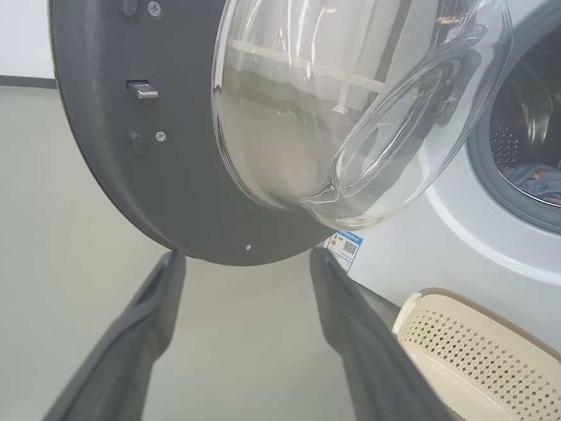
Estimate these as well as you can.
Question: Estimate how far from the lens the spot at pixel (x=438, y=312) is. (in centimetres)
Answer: It's about 59 cm away.

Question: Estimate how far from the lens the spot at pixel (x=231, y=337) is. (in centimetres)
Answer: Depth: 56 cm.

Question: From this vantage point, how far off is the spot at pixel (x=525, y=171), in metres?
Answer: Maybe 0.61 m.

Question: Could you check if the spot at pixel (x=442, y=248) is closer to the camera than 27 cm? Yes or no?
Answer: no

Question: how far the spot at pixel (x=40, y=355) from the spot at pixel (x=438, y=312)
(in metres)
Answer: I'd say 0.67 m.

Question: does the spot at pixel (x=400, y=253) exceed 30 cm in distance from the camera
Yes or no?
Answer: yes

